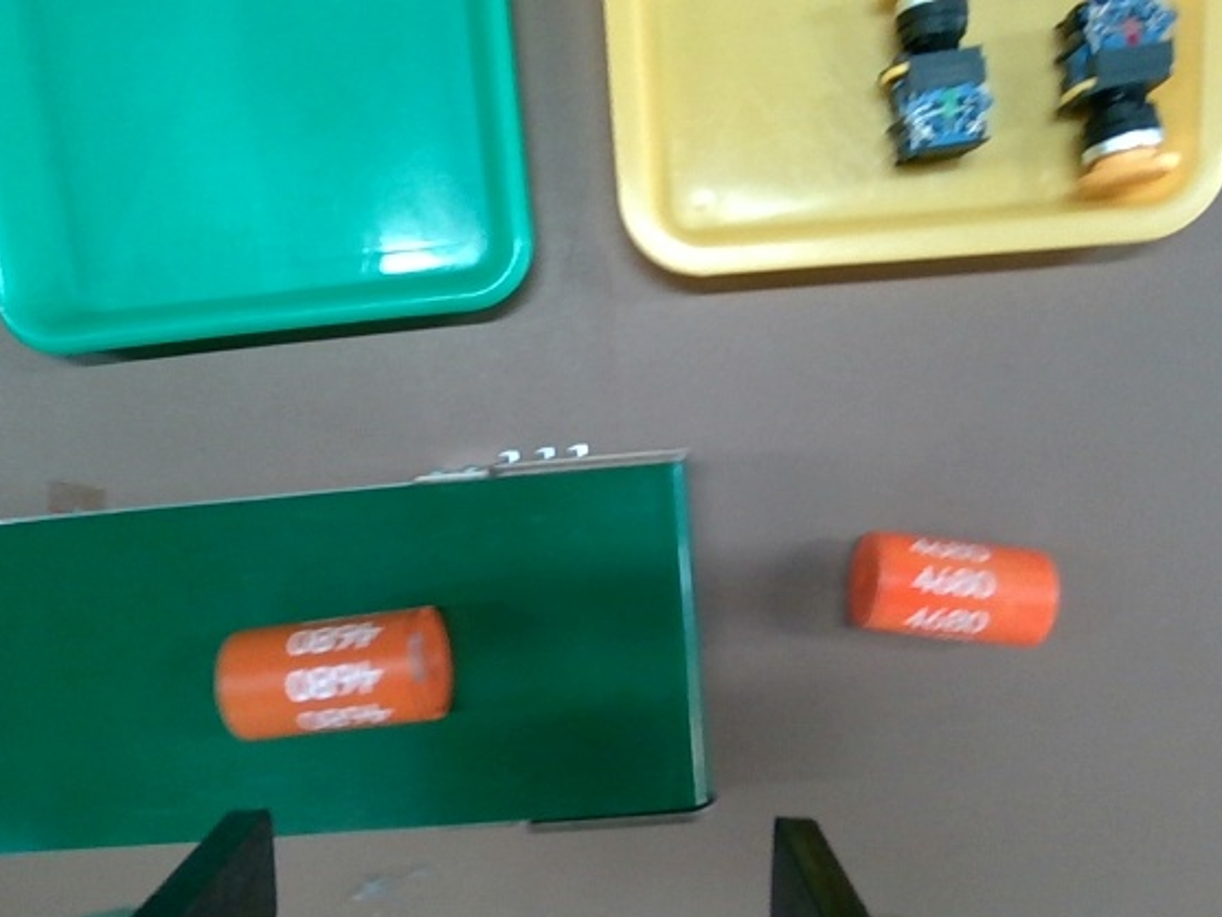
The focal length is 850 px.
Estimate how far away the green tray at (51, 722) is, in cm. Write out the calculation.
True size ~ 14.6 cm
Edge pixels: (269, 499), (295, 832)
Size in pixels = sqrt((295 - 269)**2 + (832 - 499)**2) = 334 px
Distance from the camera = focal length * true size / size in pixels = 850 * 14.6 / 334 = 37.2 cm
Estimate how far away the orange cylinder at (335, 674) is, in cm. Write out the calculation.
True size ~ 9.5 cm
Edge pixels: (215, 688), (450, 661)
Size in pixels = sqrt((450 - 215)**2 + (688 - 661)**2) = 237 px
Distance from the camera = focal length * true size / size in pixels = 850 * 9.5 / 237 = 34.1 cm
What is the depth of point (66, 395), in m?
0.421
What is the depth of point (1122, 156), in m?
0.365
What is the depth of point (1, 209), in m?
0.390
